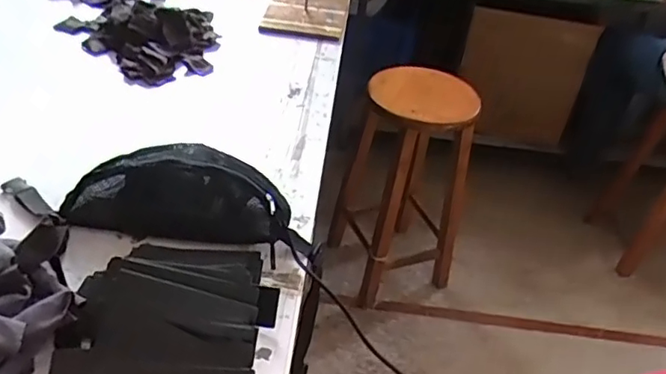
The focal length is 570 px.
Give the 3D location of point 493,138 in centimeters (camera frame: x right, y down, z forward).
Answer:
(55.9, -17.1, 199.0)

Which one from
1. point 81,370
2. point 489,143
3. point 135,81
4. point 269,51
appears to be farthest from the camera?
point 489,143

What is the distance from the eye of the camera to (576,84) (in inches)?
74.85

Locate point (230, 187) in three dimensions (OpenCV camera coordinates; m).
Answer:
(-0.128, 0.000, 0.718)

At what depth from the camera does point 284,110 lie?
39.91 inches

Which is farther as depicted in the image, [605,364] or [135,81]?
[605,364]

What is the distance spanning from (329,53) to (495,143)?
42.38 inches

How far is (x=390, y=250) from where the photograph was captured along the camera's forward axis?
1970mm

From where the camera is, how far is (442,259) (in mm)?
1690

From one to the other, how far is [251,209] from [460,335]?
3.655ft

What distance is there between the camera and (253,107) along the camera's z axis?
996 millimetres

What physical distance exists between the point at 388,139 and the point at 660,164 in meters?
0.957

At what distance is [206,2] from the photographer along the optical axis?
130.2 cm

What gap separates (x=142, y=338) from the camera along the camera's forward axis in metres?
0.577

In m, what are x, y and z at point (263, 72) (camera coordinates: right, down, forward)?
(-0.130, -0.212, 1.061)

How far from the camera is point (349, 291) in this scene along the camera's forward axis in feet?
5.657

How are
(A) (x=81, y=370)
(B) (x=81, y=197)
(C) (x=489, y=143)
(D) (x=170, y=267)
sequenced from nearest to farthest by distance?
(A) (x=81, y=370), (D) (x=170, y=267), (B) (x=81, y=197), (C) (x=489, y=143)

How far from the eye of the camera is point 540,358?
1644 millimetres

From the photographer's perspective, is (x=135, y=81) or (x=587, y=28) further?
(x=587, y=28)

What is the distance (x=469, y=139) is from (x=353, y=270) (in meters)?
0.525

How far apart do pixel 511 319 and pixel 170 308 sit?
1.316 m

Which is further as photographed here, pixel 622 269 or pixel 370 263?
pixel 622 269

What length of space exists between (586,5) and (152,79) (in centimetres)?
126.6
